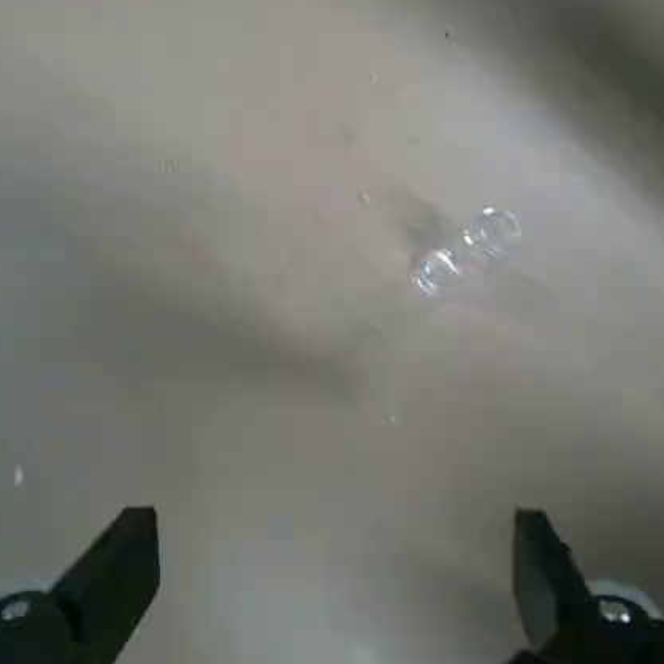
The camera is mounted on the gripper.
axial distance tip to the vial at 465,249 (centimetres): 20.9
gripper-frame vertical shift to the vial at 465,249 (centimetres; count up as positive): 6.6
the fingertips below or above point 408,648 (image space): above
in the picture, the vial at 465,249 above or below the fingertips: above
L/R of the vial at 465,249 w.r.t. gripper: right
